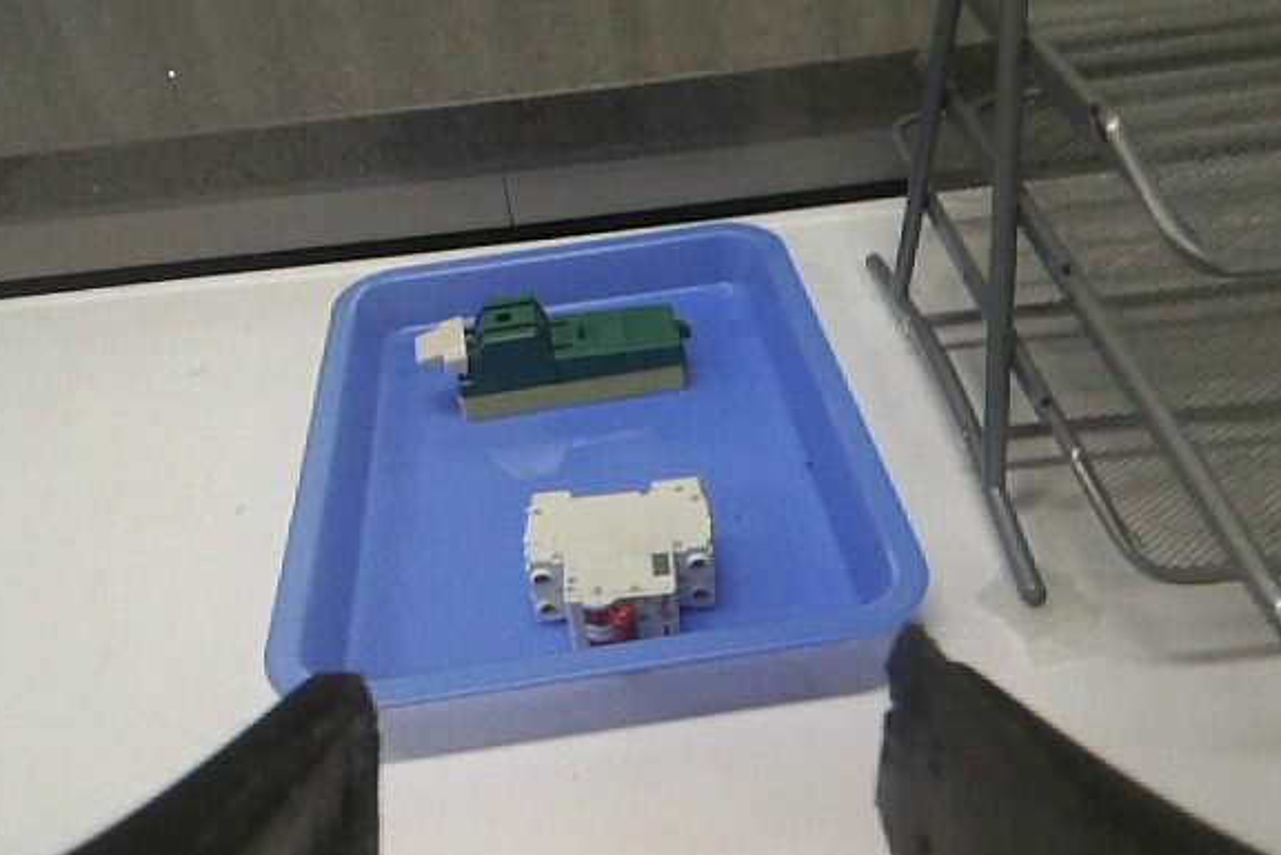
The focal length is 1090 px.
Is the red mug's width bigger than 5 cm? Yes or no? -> This image doesn't seem to have a red mug in it.
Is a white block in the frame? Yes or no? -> yes
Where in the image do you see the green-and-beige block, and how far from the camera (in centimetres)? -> (571, 358), 54.6 cm
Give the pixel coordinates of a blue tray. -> (394, 645)
